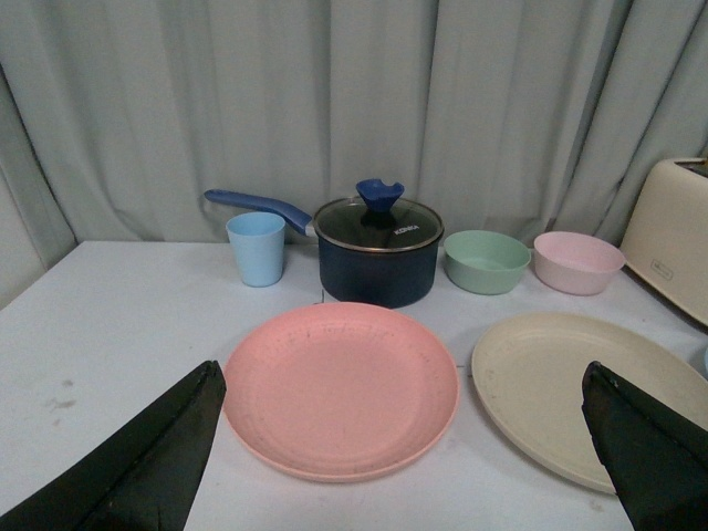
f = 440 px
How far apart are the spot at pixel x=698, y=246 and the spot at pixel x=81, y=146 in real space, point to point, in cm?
80.7
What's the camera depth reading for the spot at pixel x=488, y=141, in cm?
59.2
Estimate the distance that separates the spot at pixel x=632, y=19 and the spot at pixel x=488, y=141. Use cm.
20.8
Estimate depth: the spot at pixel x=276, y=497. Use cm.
35.0
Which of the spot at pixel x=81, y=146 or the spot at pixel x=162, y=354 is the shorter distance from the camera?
spot at pixel x=162, y=354
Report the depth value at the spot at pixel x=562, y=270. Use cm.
59.8
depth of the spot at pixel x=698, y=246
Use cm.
53.6
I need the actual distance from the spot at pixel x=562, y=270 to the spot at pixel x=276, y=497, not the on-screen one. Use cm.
46.3
